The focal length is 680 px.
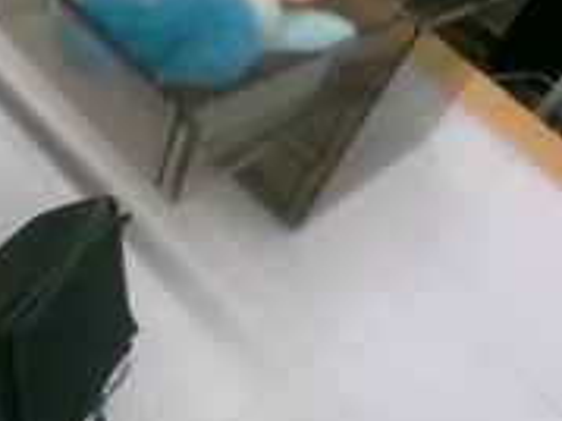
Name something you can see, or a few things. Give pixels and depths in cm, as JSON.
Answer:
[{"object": "pulled-out drawer", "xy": [180, 114], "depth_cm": 16.1}]

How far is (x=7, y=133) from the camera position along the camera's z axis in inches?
10.27

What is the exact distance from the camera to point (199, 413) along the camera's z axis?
0.706ft

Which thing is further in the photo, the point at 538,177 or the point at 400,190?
the point at 538,177

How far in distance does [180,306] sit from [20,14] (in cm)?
10.5

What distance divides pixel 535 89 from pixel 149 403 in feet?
5.360

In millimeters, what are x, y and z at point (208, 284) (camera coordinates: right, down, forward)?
(-26, 27, 249)

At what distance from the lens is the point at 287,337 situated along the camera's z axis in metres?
0.247

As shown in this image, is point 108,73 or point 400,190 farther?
point 400,190

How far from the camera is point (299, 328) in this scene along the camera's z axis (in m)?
0.252

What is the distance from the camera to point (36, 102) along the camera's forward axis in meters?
0.277

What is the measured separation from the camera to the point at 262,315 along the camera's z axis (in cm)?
24.9

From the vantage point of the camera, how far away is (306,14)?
211 mm

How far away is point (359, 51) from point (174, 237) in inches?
3.88

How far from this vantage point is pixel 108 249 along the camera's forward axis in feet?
0.303

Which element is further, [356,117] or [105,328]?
[356,117]

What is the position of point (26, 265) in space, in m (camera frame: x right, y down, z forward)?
(-0.029, 0.006, 0.080)

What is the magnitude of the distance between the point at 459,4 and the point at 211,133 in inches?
4.52
